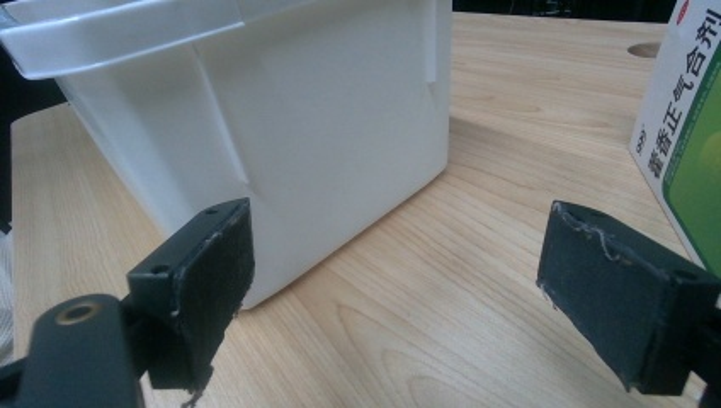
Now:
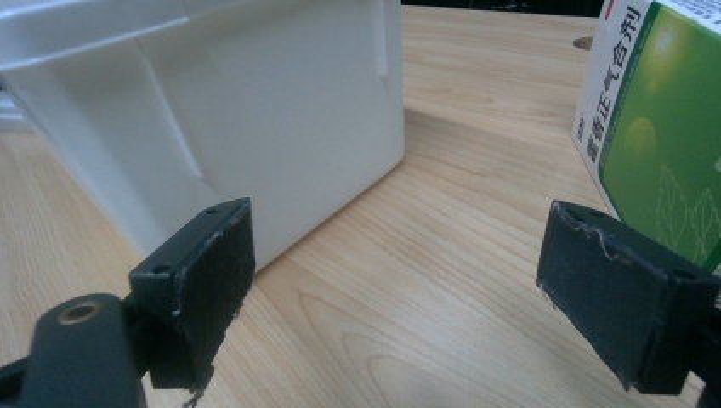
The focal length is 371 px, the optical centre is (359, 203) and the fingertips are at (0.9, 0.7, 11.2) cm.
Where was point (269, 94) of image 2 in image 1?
[317, 99]
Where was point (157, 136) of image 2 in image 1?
[206, 140]
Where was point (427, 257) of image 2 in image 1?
[472, 273]
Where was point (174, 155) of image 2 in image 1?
[221, 160]
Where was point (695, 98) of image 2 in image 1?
out of view
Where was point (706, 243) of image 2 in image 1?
out of view
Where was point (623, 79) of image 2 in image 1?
[698, 88]
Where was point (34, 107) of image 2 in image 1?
[93, 110]
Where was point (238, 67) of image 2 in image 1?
[289, 71]
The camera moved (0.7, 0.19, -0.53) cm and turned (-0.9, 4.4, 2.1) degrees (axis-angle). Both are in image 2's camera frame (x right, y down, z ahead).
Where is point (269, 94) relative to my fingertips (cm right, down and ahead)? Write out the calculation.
Match in image 1: (317, 99)
Lens distortion: small
Corrected for the turn = (317, 99) rotated by (0.9, -4.4, -2.1) degrees = (284, 94)
Shift in x = 284 - 269 = 15 px
Pixels from centre = 284 - 359 = -75 px
Depth = (focal length * move right - pixels from centre * move ahead) / shift = (371 * 0.7 - (-75) * (-0.53)) / 15 = (259.7 - 39.75) / 15 = 219.95 / 15 = 14.7 cm
Right of the camera = (x - centre x) * depth / focal length = (269 - 359) * 14.7 / 371 = -3.6 cm
Down from the camera = (y - centre y) * depth / focal length = (94 - 203) * 14.7 / 371 = -4.3 cm
Offset = (right, down, depth) - fingertips = (-3.6, -4.3, 14.7) - (0.9, 0.7, 11.2) = (-4.5, -5.0, 3.5) cm
Between the fingers? no
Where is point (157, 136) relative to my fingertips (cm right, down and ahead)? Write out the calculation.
Match in image 1: (206, 140)
Lens distortion: small, but the shift is too small to rely on once the turn is undone
Estimated depth ≈ 12.0 cm
Right of the camera = (x - centre x) * depth / focal length = (157 - 359) * 12.0 / 371 = -6.5 cm
Down from the camera = (y - centre y) * depth / focal length = (136 - 203) * 12.0 / 371 = -2.2 cm
Offset = (right, down, depth) - fingertips = (-6.5, -2.2, 12.0) - (0.9, 0.7, 11.2) = (-7.4, -2.9, 0.8) cm
Between the fingers? no
